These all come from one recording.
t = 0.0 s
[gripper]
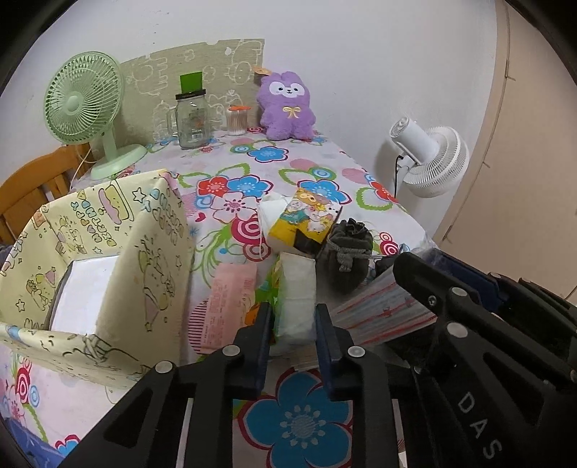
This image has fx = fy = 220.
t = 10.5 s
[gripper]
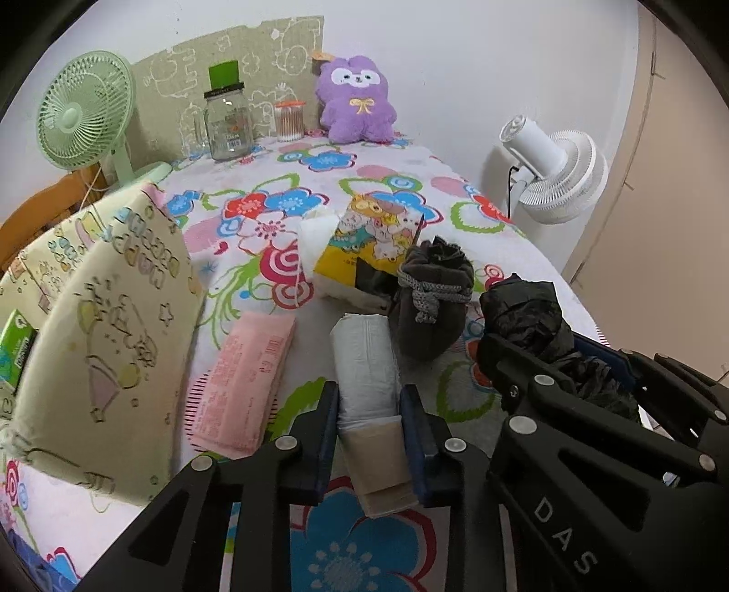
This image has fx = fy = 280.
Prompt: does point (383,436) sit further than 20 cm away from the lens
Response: No.

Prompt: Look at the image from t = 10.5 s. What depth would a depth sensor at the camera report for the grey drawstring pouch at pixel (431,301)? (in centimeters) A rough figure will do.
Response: 13

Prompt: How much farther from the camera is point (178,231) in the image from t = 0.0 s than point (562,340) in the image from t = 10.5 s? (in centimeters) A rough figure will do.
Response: 7

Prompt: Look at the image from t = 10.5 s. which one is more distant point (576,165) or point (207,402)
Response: point (576,165)

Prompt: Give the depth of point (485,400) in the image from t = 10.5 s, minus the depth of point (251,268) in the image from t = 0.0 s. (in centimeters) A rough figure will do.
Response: -7

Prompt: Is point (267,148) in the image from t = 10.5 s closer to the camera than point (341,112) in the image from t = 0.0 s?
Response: Yes.

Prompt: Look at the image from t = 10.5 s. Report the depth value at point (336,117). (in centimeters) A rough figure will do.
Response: 39

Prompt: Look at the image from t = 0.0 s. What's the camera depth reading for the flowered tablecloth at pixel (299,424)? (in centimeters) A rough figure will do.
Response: 12

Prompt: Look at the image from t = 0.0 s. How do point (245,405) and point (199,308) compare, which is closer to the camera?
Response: point (245,405)

